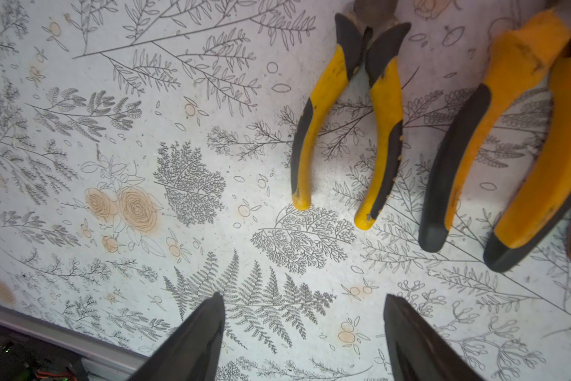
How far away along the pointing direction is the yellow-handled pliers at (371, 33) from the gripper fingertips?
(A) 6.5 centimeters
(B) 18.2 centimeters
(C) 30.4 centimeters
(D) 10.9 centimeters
(A)
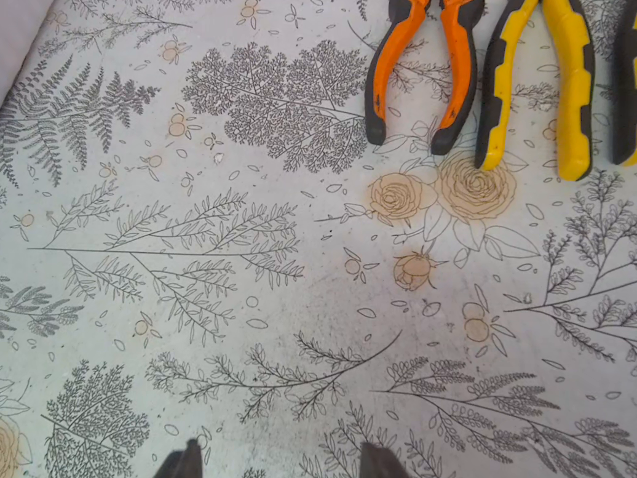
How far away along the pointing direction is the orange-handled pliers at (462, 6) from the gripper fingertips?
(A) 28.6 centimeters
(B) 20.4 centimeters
(B)
